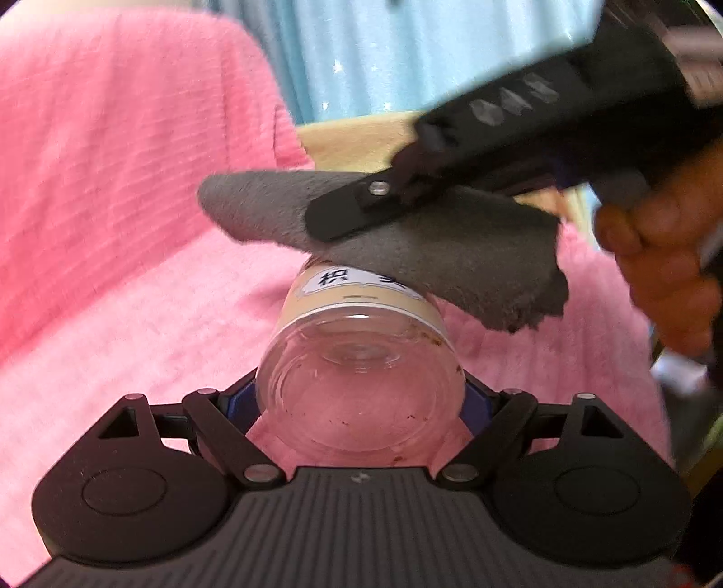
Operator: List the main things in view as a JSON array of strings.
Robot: ["clear container", "grey cloth", "pink blanket", "light blue curtain", "black gripper", "hand"]
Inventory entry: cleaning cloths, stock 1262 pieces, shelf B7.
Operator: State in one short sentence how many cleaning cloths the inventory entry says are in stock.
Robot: The entry lists 1262 pieces in stock.
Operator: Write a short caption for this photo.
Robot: Grey cloth held over a clear container
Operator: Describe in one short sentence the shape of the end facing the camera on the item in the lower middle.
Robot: It is round.
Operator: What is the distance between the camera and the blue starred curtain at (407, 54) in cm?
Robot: 54.7 cm
